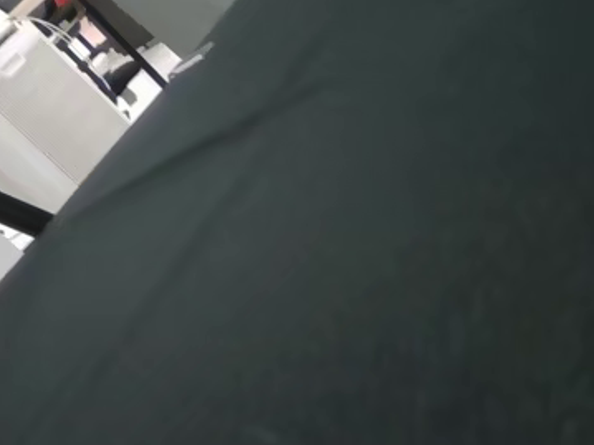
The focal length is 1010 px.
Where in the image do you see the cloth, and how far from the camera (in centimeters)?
(427, 305), 25.8 centimeters

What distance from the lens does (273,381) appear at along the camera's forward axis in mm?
287

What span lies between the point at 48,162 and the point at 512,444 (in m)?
2.540

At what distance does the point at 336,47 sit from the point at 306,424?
287 millimetres

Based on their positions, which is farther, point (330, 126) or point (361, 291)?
point (330, 126)

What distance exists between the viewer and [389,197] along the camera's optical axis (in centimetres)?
32.4

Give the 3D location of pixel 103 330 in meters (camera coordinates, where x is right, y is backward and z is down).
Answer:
(-0.082, -0.434, 0.046)

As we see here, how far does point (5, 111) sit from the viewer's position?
102.28 inches

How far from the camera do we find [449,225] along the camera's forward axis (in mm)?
281

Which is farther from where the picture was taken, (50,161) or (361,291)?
(50,161)

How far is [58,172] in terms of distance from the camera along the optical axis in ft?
8.691

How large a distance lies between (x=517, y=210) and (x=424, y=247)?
32mm

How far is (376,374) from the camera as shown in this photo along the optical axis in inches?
9.87

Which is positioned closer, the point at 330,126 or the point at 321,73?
the point at 330,126

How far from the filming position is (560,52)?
1.036 feet

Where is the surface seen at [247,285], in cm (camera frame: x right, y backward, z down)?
(-1.7, -35.6, 2.2)

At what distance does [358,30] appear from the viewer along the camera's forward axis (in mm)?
504

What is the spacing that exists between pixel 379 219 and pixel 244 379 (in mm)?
66
